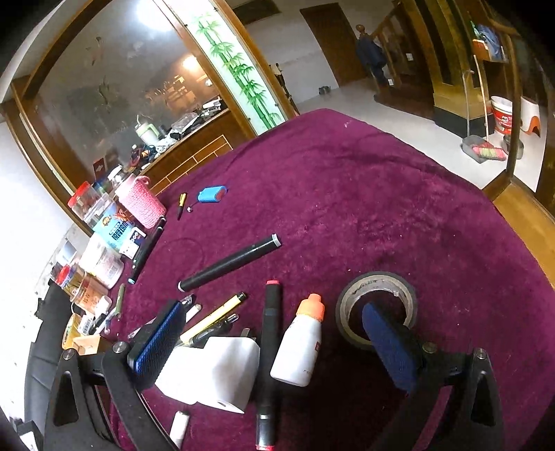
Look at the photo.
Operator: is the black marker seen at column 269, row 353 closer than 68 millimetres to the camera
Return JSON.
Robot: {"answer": false}
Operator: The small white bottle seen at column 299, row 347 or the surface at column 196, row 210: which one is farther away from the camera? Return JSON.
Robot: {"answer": "surface at column 196, row 210"}
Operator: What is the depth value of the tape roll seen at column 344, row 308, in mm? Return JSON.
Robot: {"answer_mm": 135}
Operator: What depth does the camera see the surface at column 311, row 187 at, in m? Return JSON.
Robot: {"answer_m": 0.277}
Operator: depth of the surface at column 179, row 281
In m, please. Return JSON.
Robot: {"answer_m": 0.279}
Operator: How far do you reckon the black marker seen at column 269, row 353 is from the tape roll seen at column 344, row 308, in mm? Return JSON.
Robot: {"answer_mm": 63}
